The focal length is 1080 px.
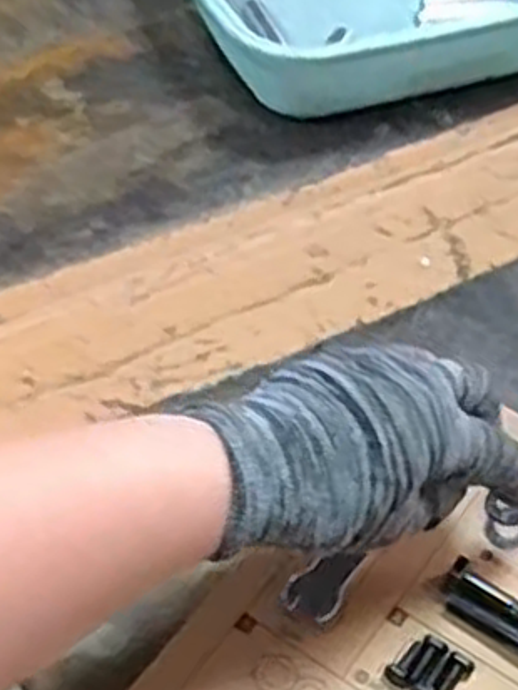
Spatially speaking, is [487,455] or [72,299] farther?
[72,299]

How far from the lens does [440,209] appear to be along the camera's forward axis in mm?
599

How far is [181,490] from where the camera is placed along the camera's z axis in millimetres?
322

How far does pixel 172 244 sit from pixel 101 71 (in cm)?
15.4

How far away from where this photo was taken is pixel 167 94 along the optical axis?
0.665 m

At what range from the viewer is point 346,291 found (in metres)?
0.561

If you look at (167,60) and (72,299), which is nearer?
(72,299)

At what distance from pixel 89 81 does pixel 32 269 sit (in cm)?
15.6

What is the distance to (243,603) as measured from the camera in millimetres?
421

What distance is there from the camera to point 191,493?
323 millimetres

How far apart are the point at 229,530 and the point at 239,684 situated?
0.323ft

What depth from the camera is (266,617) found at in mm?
419

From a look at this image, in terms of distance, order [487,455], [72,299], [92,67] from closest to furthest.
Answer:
1. [487,455]
2. [72,299]
3. [92,67]

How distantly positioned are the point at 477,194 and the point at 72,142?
22.7 cm

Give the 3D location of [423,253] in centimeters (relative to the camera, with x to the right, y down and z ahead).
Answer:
(8.7, -4.7, 57.8)

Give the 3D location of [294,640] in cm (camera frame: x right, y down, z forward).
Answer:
(1.4, 11.6, 41.4)

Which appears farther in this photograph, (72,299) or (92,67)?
(92,67)

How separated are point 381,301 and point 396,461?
0.696ft

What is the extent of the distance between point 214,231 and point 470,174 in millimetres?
147

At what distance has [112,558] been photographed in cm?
30.5

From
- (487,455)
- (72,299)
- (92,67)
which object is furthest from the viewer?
(92,67)

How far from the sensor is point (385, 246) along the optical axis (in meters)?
0.581

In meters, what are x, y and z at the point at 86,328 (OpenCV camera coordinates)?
(-0.084, -0.007, 0.544)
